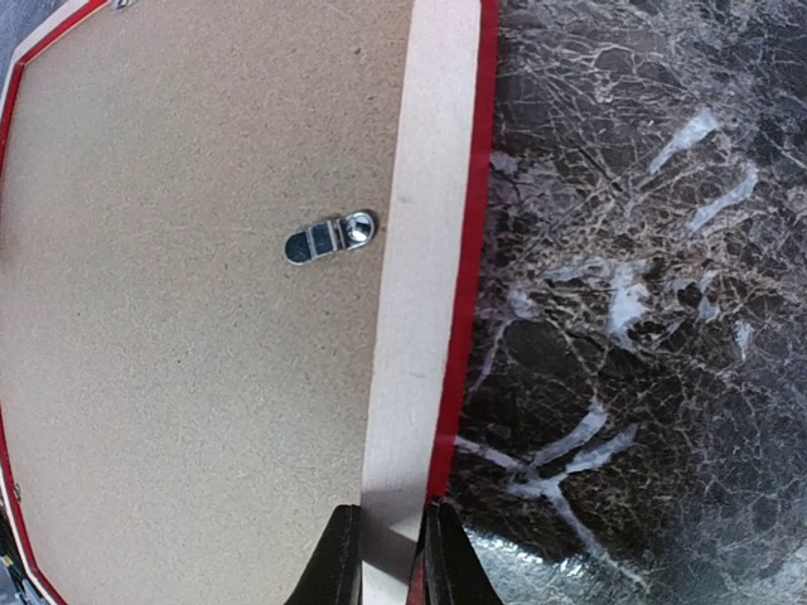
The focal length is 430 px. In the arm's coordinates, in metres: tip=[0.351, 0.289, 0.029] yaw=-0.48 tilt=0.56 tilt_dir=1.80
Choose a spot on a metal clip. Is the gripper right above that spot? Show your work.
Metal clip: pixel (351, 232)
Going straight down, the gripper lands at: (412, 500)
Gap right in the image ≈ -0.015 m
Gap up in the image ≈ 0.070 m
Image right, in the arm's axes = (cos(yaw), sin(yaw)) = (cos(-0.48), sin(-0.48)) = (0.887, -0.462)
Image up, in the arm's axes = (-sin(yaw), cos(yaw)) = (0.462, 0.887)
Move = gap right × image right + gap up × image up = -0.015 × (0.887, -0.462) + 0.070 × (0.462, 0.887) = (0.019, 0.069) m
Target = tip + move = (0.351, 0.289) + (0.019, 0.069) = (0.370, 0.358) m
Distance to move = √(0.019² + 0.069²) = 0.072 m
Lined up (within 0.02 m)? 0.072 ≥ 0.02, so no
